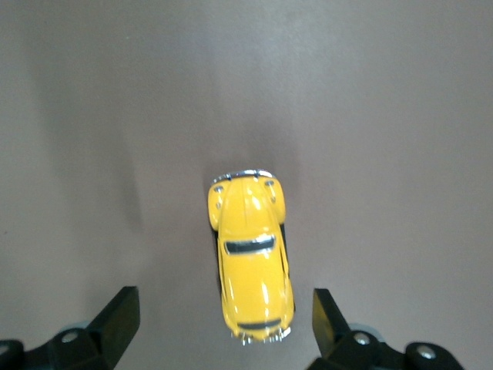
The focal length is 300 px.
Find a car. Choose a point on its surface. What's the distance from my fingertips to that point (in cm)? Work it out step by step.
Where the fingertips would meet: pixel (228, 294), depth ≈ 16.4 cm
Car: pixel (245, 200), depth ≈ 17.3 cm
Forward = object depth − fingertip depth = 17.3 − 16.4 = 0.9 cm
Right of the fingertips ≈ 0.9 cm
Down from the fingertips ≈ -5.2 cm
Straight-line distance = √(forward² + right² + down²) = √(0.9² + 0.9² + (-5.2)²) = 5.4 cm
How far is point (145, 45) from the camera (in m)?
0.18
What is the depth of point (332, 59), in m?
0.19
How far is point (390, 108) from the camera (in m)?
0.19
